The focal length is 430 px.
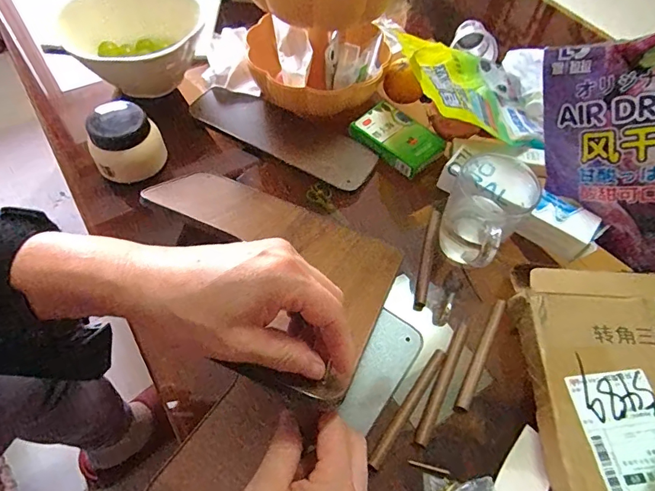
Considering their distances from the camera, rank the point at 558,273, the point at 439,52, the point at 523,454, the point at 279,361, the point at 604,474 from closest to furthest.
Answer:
the point at 279,361 → the point at 604,474 → the point at 523,454 → the point at 558,273 → the point at 439,52

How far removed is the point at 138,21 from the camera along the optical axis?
61.1cm

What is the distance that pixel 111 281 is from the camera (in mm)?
219

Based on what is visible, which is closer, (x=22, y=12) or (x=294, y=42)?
(x=294, y=42)

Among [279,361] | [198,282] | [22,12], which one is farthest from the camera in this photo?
[22,12]

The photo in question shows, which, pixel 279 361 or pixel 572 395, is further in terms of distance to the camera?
pixel 572 395

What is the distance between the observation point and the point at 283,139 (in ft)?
1.928

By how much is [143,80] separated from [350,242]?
38.5 cm

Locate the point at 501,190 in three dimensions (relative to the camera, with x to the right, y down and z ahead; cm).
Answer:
(20.6, -6.5, 51.0)

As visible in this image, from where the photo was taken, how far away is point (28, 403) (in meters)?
0.414

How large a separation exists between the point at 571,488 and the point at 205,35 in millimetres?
743

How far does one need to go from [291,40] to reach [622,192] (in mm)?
450

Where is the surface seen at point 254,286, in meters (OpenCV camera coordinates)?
(-0.038, 0.021, 0.225)

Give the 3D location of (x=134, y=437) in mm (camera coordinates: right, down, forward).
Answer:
(-316, 314, 703)

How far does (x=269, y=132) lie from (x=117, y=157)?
0.637 ft

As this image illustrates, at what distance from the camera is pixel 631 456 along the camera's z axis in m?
0.359

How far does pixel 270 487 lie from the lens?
252 millimetres

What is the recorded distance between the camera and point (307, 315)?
242mm

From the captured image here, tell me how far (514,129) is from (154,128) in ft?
1.511

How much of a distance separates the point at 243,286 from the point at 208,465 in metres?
0.231

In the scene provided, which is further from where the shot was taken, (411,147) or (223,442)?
(411,147)

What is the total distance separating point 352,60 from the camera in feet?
2.063

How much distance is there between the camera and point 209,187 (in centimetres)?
50.5
